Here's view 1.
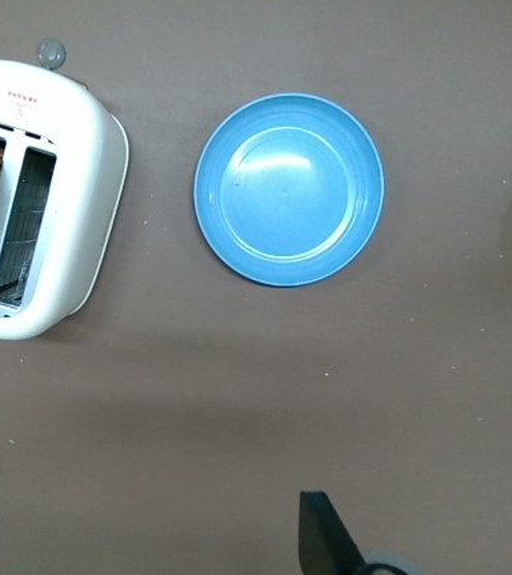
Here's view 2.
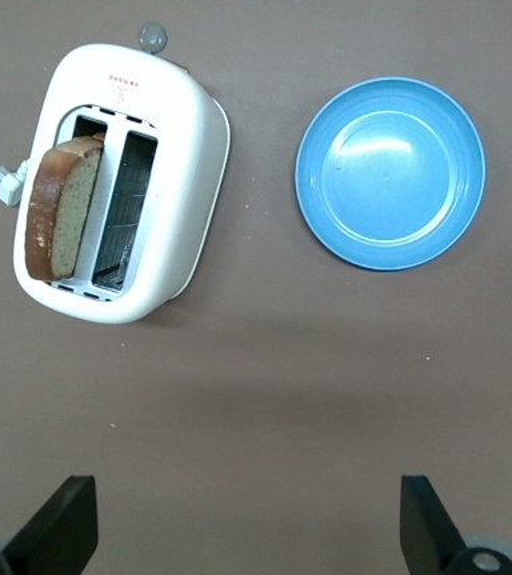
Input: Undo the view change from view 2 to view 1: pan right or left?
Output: Left.
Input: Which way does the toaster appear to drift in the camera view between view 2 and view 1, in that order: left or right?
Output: Left.
